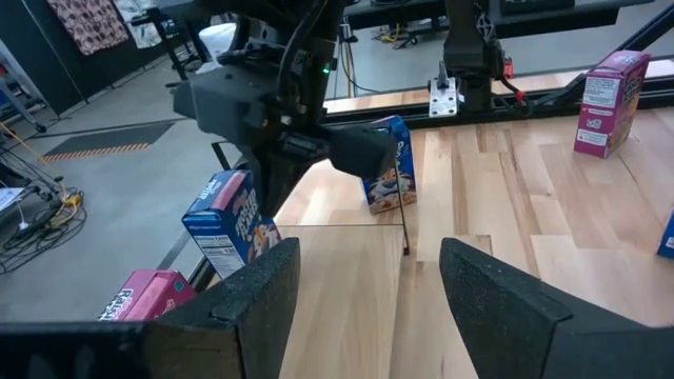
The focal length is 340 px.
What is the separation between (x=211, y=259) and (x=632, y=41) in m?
0.648

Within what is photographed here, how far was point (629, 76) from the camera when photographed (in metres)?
0.421

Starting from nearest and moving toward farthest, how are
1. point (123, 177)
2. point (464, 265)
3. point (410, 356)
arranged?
point (464, 265), point (410, 356), point (123, 177)

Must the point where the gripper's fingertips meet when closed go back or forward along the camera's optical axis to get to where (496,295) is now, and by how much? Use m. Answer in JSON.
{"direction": "back", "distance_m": 0.035}

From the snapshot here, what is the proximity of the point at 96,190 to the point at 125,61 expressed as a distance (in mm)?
3392

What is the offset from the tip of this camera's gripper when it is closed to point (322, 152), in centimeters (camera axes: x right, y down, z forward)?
(-2.4, -5.1, 16.2)

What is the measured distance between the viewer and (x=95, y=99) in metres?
5.051

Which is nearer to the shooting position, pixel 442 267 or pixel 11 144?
pixel 442 267

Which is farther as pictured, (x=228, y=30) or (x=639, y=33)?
(x=228, y=30)

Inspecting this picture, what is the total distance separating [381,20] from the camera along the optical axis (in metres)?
1.004

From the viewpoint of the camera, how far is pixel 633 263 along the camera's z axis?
0.348 m

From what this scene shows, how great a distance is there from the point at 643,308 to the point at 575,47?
126.30 inches

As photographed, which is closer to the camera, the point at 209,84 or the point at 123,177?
the point at 209,84

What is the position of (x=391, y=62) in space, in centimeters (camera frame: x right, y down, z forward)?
(53.4, -135.8, 354.9)

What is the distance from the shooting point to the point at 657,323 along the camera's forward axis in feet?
0.987

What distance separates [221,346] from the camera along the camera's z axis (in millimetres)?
53

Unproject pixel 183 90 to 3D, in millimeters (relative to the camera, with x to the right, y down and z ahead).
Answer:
(-125, -82, 271)

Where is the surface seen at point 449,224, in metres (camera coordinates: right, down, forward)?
(0.143, 0.042, 0.447)

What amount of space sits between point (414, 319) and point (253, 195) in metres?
0.211

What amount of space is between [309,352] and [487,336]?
260mm

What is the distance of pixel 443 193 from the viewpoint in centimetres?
49.8

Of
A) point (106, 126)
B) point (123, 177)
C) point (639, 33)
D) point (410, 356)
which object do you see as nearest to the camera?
point (410, 356)

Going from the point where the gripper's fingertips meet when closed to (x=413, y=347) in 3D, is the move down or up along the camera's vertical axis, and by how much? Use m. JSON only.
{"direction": "down", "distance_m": 0.133}

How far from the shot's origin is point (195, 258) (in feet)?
6.111

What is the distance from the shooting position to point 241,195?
1.064 ft

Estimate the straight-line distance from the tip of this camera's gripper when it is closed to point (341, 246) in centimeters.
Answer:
29.1

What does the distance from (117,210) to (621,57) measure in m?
2.829
